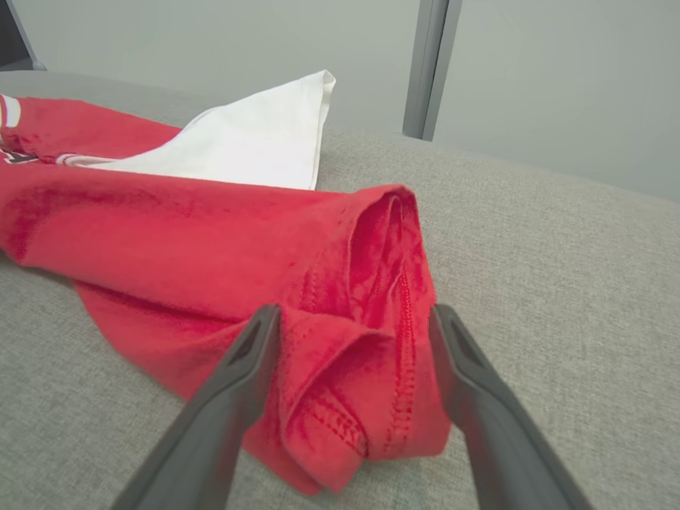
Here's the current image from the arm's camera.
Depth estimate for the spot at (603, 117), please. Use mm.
Estimated at 509 millimetres.
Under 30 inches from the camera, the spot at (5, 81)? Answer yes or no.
Yes.
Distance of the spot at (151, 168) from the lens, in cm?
Around 21.7 centimetres.
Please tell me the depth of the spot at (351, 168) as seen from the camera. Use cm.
About 27.4 centimetres from the camera.
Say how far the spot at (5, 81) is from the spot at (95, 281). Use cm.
About 48.4 centimetres, straight-line.
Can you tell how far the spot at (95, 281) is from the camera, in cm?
Looks like 16.2 centimetres.
